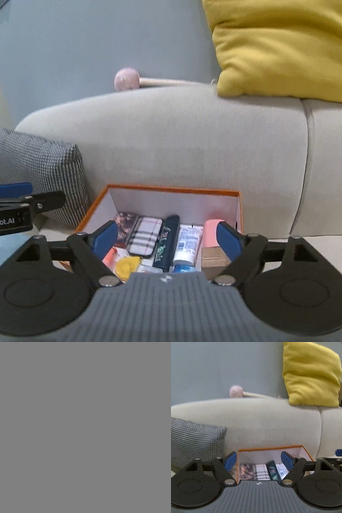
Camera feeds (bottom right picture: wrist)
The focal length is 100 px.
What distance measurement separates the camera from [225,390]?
48.2cm

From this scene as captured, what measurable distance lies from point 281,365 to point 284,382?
10.3 cm

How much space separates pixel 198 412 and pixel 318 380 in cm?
56.8

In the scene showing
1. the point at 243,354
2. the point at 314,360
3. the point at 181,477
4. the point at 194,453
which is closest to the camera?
the point at 181,477

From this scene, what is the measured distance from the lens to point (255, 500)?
4.4 cm

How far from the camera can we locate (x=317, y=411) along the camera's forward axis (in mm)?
425

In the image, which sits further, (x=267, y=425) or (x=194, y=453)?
(x=267, y=425)

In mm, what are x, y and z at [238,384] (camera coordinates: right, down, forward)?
(-96, -223, 473)

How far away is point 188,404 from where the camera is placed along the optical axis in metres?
0.387

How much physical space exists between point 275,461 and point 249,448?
136mm

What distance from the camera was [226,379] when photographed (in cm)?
45.5

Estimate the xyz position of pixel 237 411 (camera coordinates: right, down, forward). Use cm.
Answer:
(-7.3, -6.2, 38.1)

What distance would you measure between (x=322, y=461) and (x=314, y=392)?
416 millimetres

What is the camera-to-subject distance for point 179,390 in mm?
440

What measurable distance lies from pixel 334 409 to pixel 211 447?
2.170 ft

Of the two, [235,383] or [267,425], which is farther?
[235,383]

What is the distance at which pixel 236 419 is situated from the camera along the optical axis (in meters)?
0.380

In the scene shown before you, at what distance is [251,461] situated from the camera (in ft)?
1.338

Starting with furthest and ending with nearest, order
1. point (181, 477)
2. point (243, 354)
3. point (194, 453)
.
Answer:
point (243, 354) → point (194, 453) → point (181, 477)

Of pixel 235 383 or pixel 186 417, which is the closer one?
pixel 186 417

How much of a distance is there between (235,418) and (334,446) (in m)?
0.586

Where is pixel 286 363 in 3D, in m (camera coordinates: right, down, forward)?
(0.139, -0.309, 0.387)

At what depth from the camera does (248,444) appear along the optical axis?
0.397 metres
